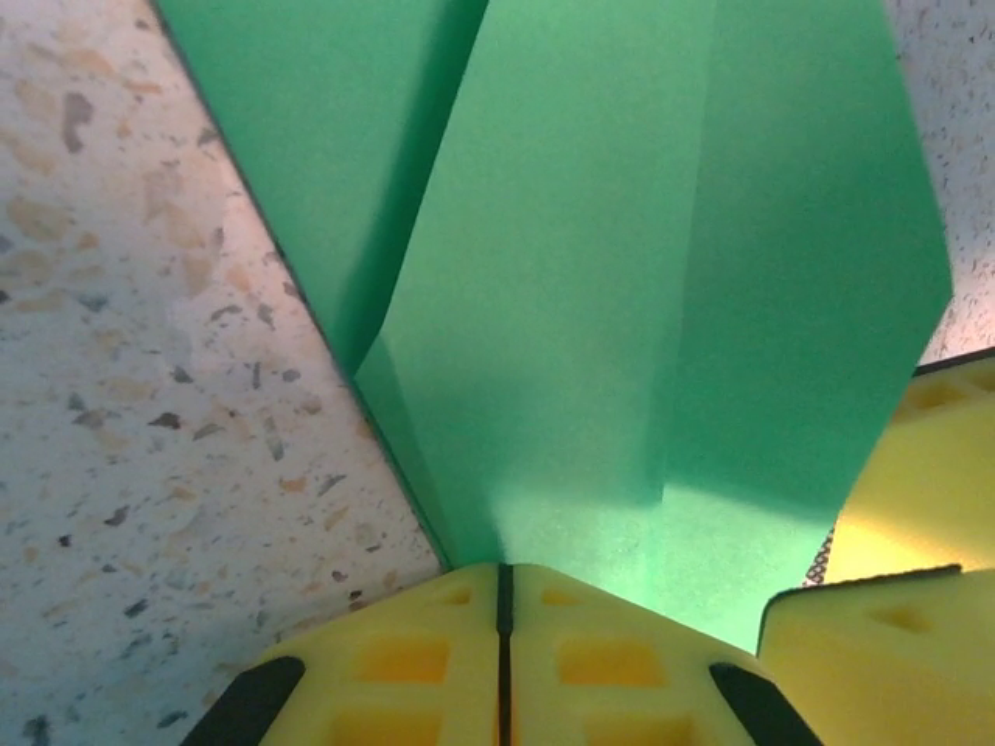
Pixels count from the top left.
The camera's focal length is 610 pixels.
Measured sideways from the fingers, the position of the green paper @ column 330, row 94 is 1.9 cm to the left.
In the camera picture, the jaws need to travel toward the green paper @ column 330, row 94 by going up.
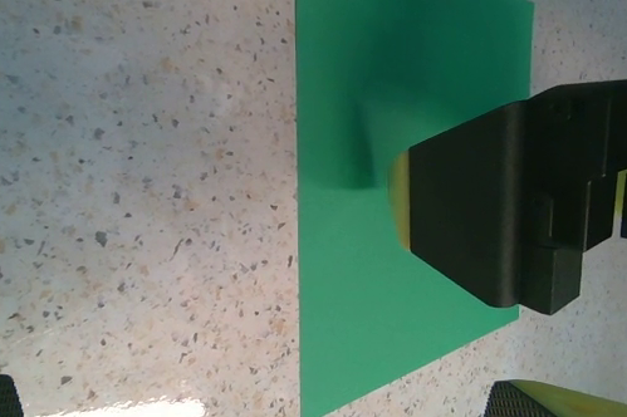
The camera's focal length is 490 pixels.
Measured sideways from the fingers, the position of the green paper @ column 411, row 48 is 6.9 cm to the right.
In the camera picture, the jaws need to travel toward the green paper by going up.
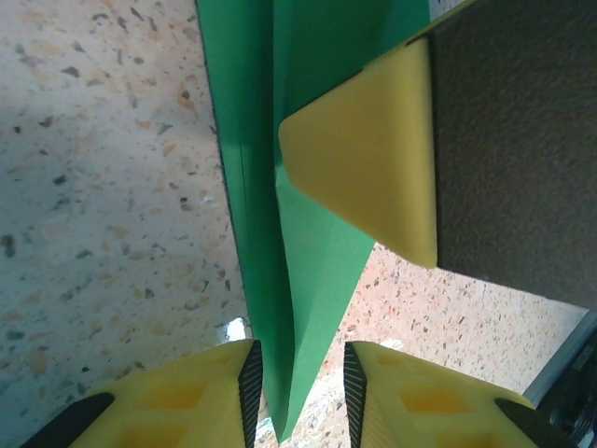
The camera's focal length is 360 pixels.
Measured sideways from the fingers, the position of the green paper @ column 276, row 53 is 0.8 cm to the left.
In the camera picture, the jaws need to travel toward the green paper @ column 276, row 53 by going up.
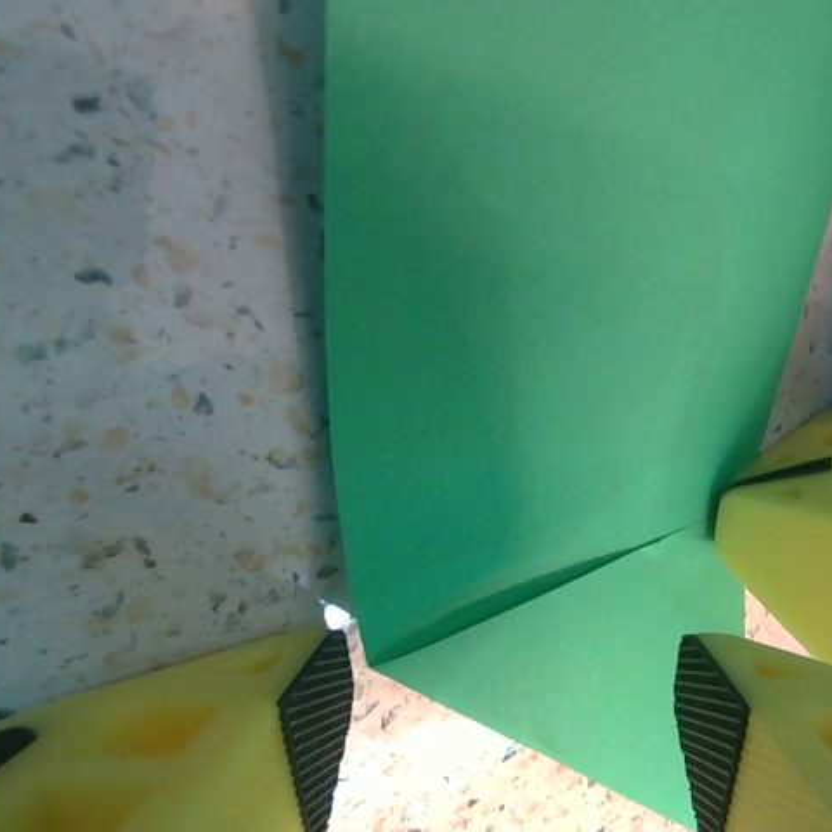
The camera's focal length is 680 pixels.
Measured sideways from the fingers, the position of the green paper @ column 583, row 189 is 0.9 cm to the right.
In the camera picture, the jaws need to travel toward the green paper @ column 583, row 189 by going up.
